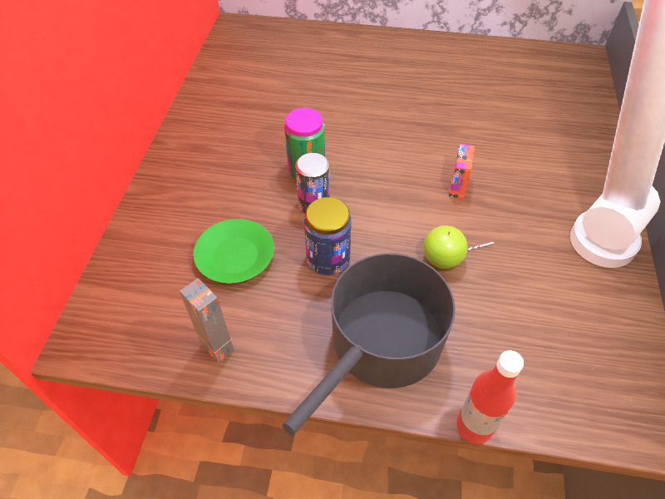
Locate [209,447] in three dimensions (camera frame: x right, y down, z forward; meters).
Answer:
(-0.324, 0.521, 1.473)

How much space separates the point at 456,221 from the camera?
3.782ft

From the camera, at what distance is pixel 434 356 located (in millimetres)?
889

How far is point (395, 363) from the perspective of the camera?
85.2cm

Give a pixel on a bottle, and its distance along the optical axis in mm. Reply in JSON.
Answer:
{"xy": [490, 399], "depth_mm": 762}

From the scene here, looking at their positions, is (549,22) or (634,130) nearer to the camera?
(634,130)

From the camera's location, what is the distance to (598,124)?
4.374ft

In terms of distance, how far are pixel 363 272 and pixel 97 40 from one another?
65.0 centimetres

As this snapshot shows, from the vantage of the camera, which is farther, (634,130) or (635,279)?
(635,279)

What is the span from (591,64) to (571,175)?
43.9 centimetres

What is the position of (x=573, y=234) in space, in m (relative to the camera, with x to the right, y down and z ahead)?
(0.477, -0.030, 1.101)

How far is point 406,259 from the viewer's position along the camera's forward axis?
0.961 meters

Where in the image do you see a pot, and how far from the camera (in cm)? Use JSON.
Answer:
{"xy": [385, 324], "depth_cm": 100.3}

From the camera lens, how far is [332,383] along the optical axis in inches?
31.71

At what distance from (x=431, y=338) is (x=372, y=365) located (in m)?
0.161

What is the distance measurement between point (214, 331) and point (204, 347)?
10.1 centimetres

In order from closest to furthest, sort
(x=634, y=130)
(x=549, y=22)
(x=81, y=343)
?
(x=634, y=130)
(x=81, y=343)
(x=549, y=22)

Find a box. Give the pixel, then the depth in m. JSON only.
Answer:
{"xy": [461, 170], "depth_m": 1.128}

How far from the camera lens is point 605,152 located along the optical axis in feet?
4.181

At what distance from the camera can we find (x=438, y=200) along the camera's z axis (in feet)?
3.897

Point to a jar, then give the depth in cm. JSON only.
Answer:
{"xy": [327, 235], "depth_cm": 97.8}
